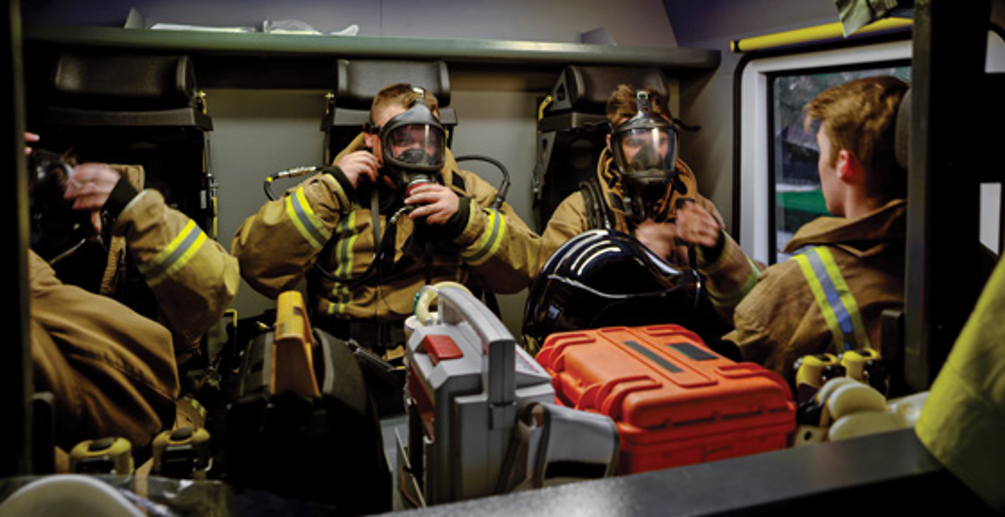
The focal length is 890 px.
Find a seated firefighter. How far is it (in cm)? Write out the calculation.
Pixel: (821, 248)
Edge pixels: (763, 363), (900, 79)
Span in pixels = sqrt((900 - 763)^2 + (363 - 79)^2) = 315 px
True span: about 52.4 cm
Depth = focal length * true span / span in pixels = 890 * 52.4 / 315 = 148.1 cm
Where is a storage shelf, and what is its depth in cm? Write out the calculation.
Pixel: (320, 52)
Edge pixels: (29, 47), (718, 63)
Span in pixels = sqrt((718 - 29)^2 + (63 - 47)^2) = 689 px
True span: about 194.5 cm
Depth = focal length * true span / span in pixels = 890 * 194.5 / 689 = 251.2 cm
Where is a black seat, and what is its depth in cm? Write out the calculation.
Pixel: (135, 122)
Edge pixels: (52, 63), (214, 184)
Span in pixels = sqrt((214 - 52)^2 + (184 - 63)^2) = 202 px
True span: about 51.1 cm
Depth = focal length * true span / span in pixels = 890 * 51.1 / 202 = 225.1 cm
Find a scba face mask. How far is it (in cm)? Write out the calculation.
Pixel: (645, 158)
Edge pixels: (643, 219), (645, 92)
Span in pixels = sqrt((645 - 643)^2 + (219 - 92)^2) = 127 px
True span: about 32.4 cm
Depth = focal length * true span / span in pixels = 890 * 32.4 / 127 = 227.1 cm
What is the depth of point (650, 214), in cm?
235.2
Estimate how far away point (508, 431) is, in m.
1.194
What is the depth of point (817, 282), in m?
1.504
